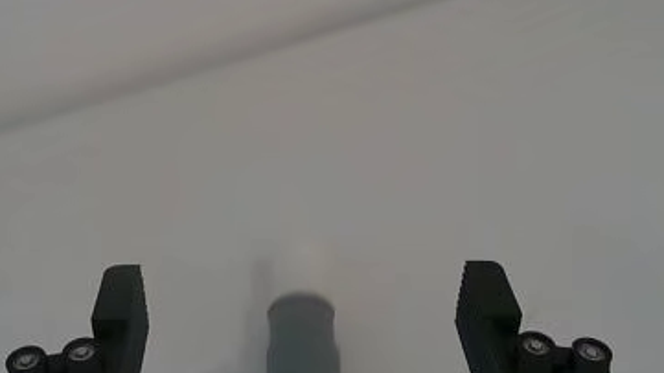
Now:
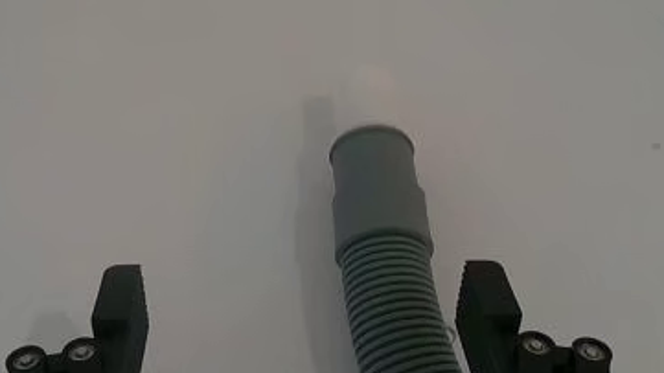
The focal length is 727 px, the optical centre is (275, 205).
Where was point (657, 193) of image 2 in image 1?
hidden
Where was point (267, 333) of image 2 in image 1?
out of view
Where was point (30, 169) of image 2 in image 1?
[26, 311]
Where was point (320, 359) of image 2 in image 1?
out of view
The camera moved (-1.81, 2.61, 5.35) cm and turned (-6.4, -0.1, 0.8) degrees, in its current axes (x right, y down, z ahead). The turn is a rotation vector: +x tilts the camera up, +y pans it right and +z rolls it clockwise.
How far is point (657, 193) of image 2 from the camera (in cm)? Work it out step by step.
Match in image 1: hidden, so can't triangulate
Estimated depth ≈ 22.2 cm
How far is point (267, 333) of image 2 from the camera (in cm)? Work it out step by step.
Match in image 1: out of view, so can't triangulate
Estimated depth ≈ 22.6 cm
